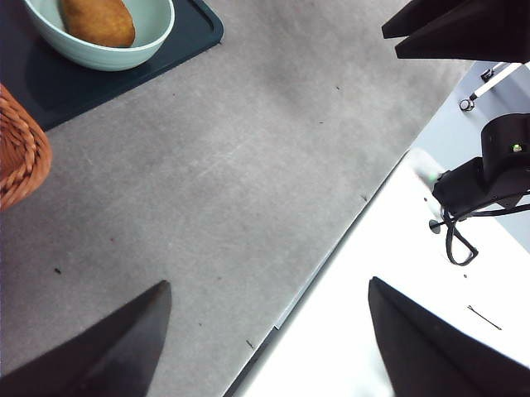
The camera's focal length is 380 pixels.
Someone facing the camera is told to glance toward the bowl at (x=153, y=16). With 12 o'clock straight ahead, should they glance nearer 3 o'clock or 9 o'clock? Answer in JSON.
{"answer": "3 o'clock"}
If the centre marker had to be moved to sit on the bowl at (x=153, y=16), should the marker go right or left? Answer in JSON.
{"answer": "left"}
